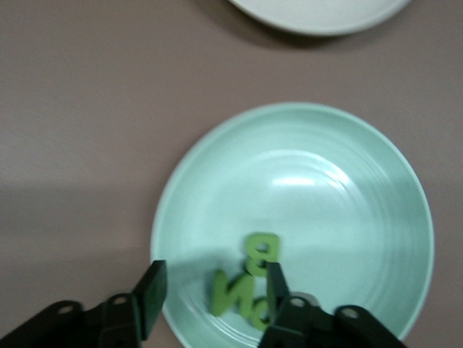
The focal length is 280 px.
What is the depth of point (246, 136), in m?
0.196
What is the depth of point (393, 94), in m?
0.219
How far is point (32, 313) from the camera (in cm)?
18.9
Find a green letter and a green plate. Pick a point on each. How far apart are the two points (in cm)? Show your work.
Green letter: at (226, 295), depth: about 19.1 cm
Green plate: at (299, 172), depth: about 20.5 cm
Offset in the image plane: about 10.0 cm
Depth offset = 20.5 - 19.1 = 1.4 cm
Distance = sqrt(offset in the image plane^2 + depth offset^2) = sqrt(10.0^2 + 1.4^2) = 10.1 cm
